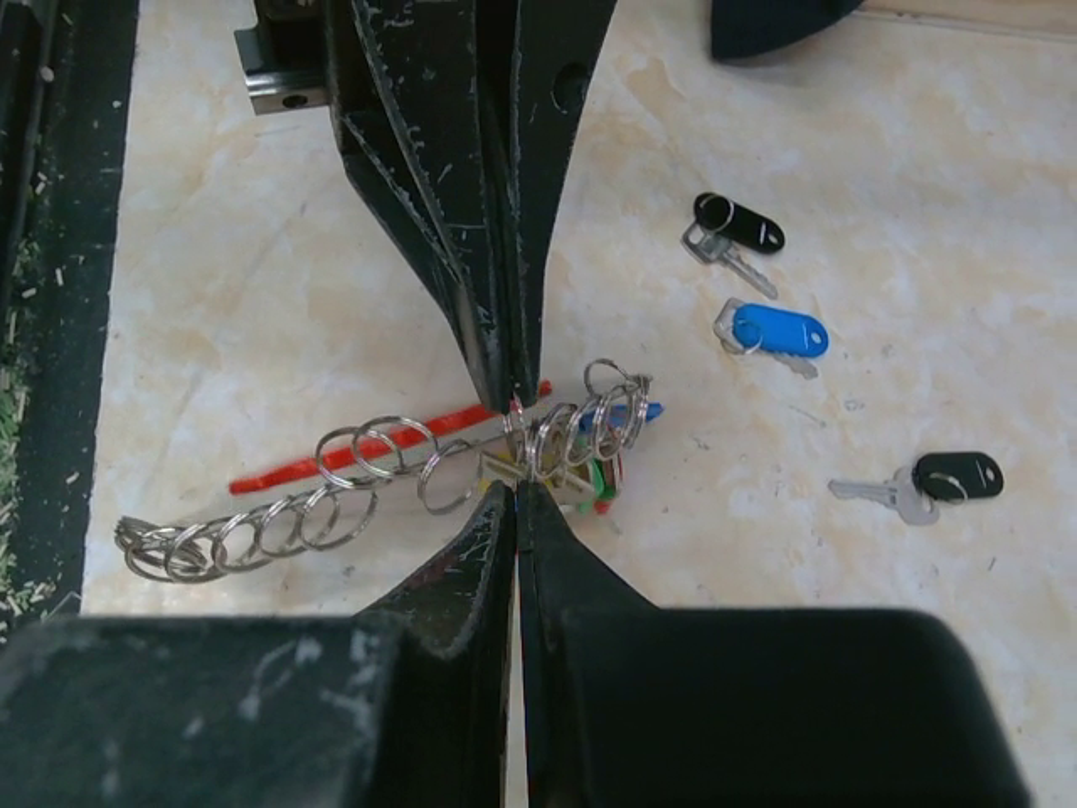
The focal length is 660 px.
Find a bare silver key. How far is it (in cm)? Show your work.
Location: (712, 248)
Edges: (685, 234), (766, 278)
Span in the image = sqrt((766 - 685)^2 + (278 - 234)^2) = 92 px
Physical span: about 4.4 cm
Distance from the camera = focal length * physical span / span in the image = 660 * 4.4 / 92 = 31.6 cm
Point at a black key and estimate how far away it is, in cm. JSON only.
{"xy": [948, 475], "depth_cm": 29.3}
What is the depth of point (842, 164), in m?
0.351
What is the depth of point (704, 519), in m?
0.269
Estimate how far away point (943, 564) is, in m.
0.286
